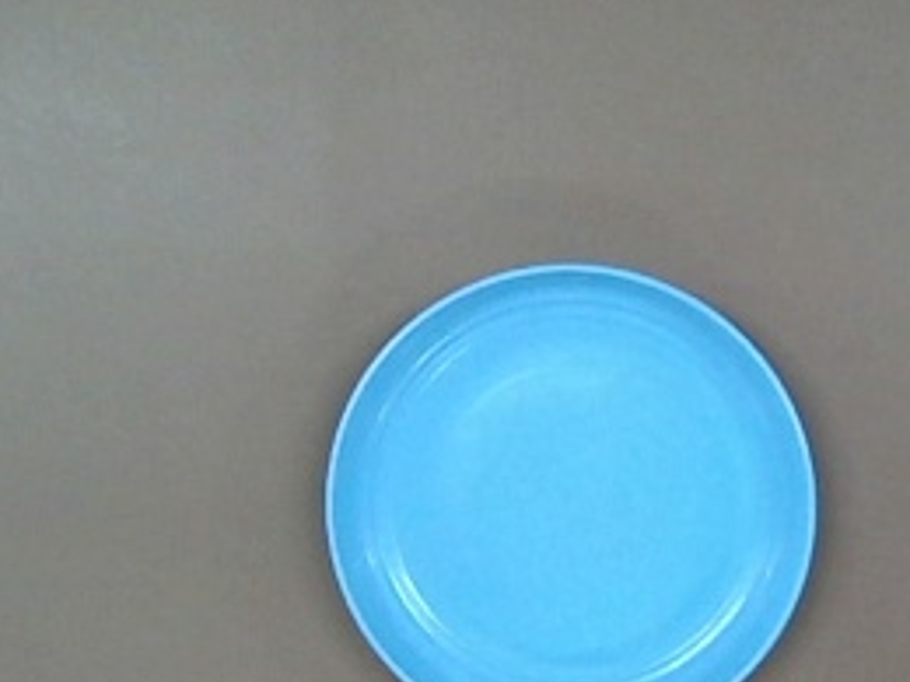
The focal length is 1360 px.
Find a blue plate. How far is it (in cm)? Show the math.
Location: (575, 501)
Edge pixels: (327, 507), (813, 507)
Size in pixels = 813 - 327 = 486 px
Actual size: about 20.1 cm
Depth = focal length * actual size / size in pixels = 1360 * 20.1 / 486 = 56.2 cm
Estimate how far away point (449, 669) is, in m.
0.574
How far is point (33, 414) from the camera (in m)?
0.571
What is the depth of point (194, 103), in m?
0.551
